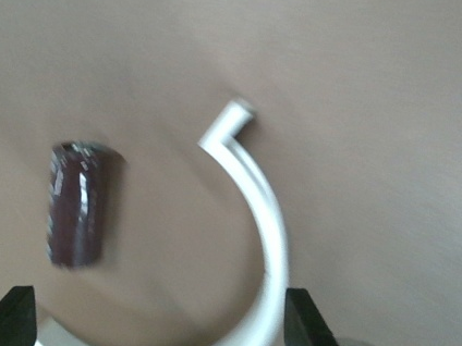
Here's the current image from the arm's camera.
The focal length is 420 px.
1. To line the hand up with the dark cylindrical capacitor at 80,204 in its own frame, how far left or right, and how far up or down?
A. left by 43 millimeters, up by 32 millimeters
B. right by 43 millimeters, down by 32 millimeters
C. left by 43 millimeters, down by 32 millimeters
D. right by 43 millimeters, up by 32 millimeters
A. left by 43 millimeters, up by 32 millimeters
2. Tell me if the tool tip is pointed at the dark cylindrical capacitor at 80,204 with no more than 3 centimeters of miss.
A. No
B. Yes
A. No
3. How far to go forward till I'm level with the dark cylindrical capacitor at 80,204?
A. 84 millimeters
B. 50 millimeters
B. 50 millimeters
